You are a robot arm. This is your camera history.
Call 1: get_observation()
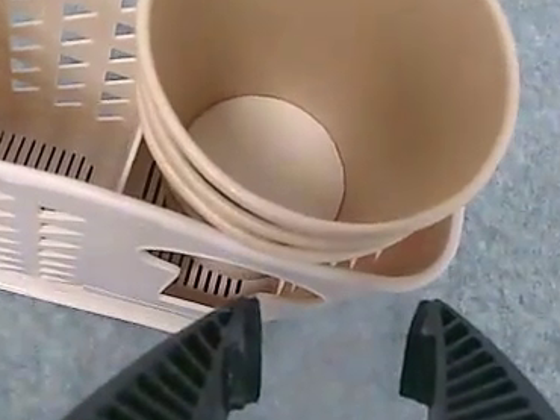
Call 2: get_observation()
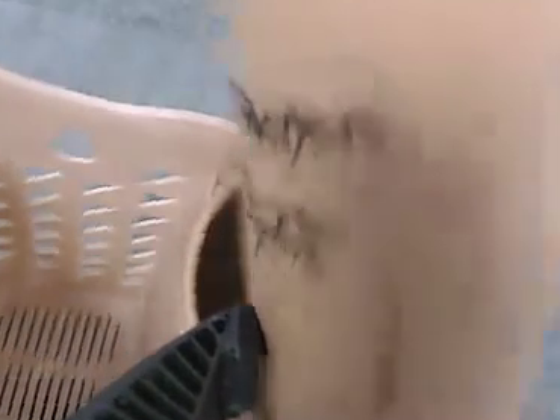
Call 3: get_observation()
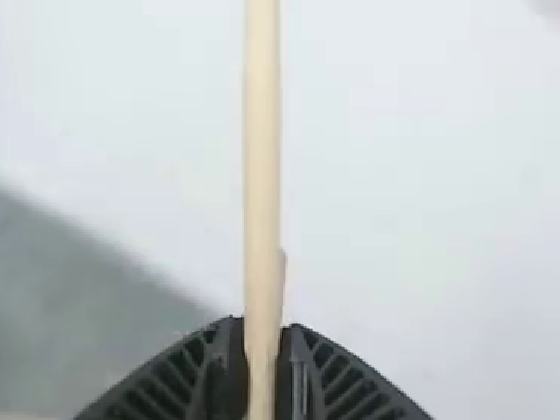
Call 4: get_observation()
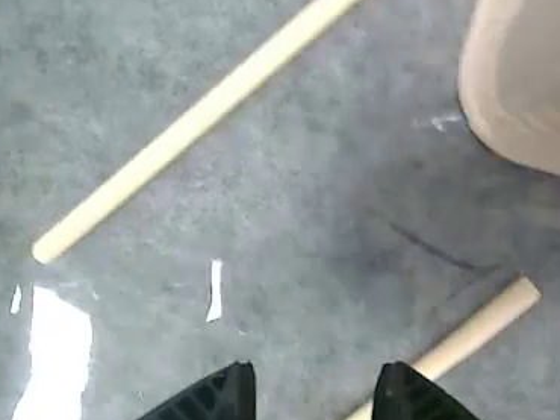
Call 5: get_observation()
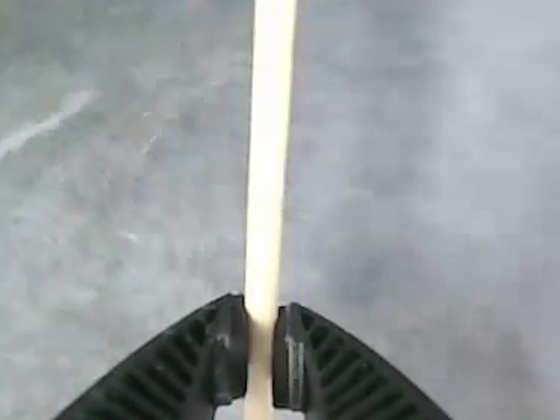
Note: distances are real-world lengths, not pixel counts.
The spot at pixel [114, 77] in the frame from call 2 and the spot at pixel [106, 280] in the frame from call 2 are 113 mm apart.
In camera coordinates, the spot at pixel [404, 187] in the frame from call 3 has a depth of 494 mm.
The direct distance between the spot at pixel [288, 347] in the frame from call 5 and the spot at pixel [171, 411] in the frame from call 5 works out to 26 mm.
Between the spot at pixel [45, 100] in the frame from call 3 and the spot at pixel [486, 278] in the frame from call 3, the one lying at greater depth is the spot at pixel [45, 100] in the frame from call 3.
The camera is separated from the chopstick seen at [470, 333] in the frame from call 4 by 158 mm.
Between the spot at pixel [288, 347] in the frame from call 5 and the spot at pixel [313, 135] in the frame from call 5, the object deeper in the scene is the spot at pixel [313, 135] in the frame from call 5.
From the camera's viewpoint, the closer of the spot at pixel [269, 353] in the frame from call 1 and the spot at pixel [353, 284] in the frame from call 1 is the spot at pixel [353, 284] in the frame from call 1.
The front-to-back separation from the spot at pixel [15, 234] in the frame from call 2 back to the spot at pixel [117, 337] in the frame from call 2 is 40 mm.
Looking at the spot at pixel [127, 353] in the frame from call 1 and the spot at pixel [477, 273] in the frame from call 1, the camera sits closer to the spot at pixel [127, 353] in the frame from call 1.
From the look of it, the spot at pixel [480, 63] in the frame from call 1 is 143 mm from the camera.
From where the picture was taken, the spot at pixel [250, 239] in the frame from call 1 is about 141 mm away.
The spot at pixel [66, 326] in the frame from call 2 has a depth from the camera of 280 mm.
